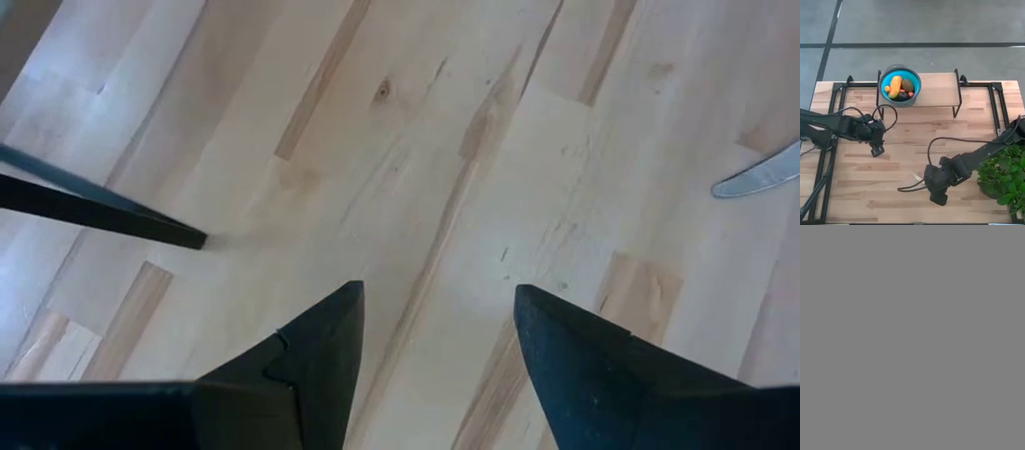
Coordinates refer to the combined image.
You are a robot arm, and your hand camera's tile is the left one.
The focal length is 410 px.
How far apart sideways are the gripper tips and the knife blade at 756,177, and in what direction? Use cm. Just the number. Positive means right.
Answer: +20.3
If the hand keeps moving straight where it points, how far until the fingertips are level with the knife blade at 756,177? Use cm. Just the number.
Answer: 14.2
